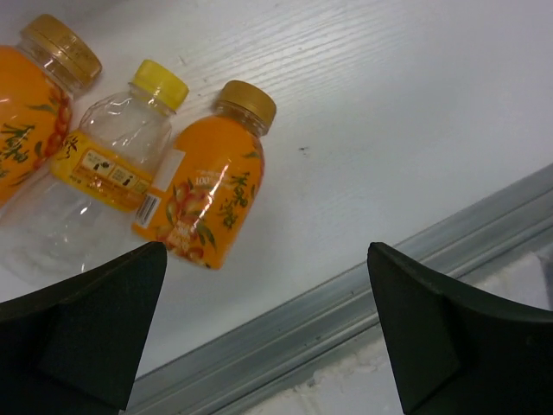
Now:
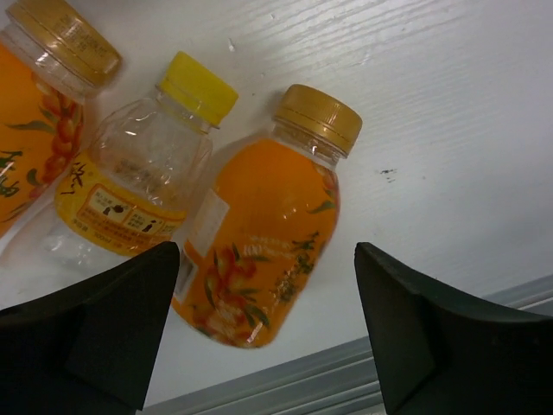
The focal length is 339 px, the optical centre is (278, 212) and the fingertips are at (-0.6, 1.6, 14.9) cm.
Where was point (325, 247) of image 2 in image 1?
[256, 192]
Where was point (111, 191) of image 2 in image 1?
[99, 152]
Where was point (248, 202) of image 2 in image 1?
[199, 150]
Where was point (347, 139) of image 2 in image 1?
[267, 114]
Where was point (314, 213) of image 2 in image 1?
[246, 157]
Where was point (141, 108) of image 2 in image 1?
[119, 97]
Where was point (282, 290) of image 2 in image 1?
[225, 216]
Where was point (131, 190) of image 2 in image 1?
[114, 152]
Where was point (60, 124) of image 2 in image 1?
[60, 110]
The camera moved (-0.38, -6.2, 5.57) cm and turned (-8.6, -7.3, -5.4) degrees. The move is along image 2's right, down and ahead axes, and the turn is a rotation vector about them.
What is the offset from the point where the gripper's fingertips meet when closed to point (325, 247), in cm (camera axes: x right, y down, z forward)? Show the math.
Same point in image 1: (256, 192)
Lens distortion: small
Without the rotation = (256, 192) rotated by (8.6, 7.3, 5.4) degrees = (304, 140)
Disparity in y = 140 - 247 = -107 px
Pixels from centre = 140 - 212 = -72 px
Depth = (focal length * move down - pixels from centre * move ahead) / disparity = (339 * (-6.2) - (-72) * 5.57) / (-107) = (-2101.8 - (-401.04)) / (-107) = -1700.76 / (-107) = 15.9 cm
Right of the camera = (x - centre x) * depth / focal length = (325 - 278) * 15.9 / 339 = 2.2 cm
Down from the camera = (y - centre y) * depth / focal length = (247 - 212) * 15.9 / 339 = 1.6 cm
From the fingertips = (right, down, depth) - fingertips = (2.2, 1.6, 15.9) - (-0.6, 1.6, 14.9) = (2.8, 0.0, 1.0) cm
Would closing now pinch that exact spot? maybe
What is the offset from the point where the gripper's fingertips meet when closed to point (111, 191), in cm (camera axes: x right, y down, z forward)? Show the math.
Same point in image 1: (99, 152)
Lens distortion: small
Without the rotation = (99, 152) rotated by (8.6, 7.3, 5.4) degrees = (154, 88)
Disparity in y = 88 - 191 = -103 px
Pixels from centre = 88 - 212 = -124 px
Depth = (focal length * move down - pixels from centre * move ahead) / disparity = (339 * (-6.2) - (-124) * 5.57) / (-103) = (-2101.8 - (-690.68)) / (-103) = -1411.12 / (-103) = 13.7 cm
Right of the camera = (x - centre x) * depth / focal length = (111 - 278) * 13.7 / 339 = -6.7 cm
Down from the camera = (y - centre y) * depth / focal length = (191 - 212) * 13.7 / 339 = -0.8 cm
From the fingertips = (right, down, depth) - fingertips = (-6.7, -0.8, 13.7) - (-0.6, 1.6, 14.9) = (-6.1, -2.4, -1.2) cm
Would closing now pinch that exact spot? no
